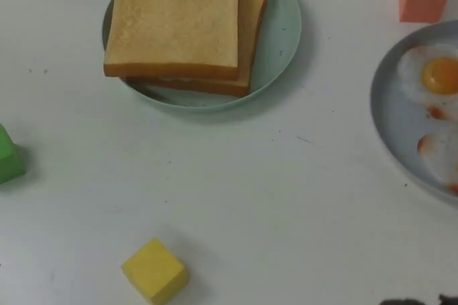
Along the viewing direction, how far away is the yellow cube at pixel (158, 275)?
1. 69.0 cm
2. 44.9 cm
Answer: 2
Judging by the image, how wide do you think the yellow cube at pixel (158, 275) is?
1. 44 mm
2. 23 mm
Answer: 1
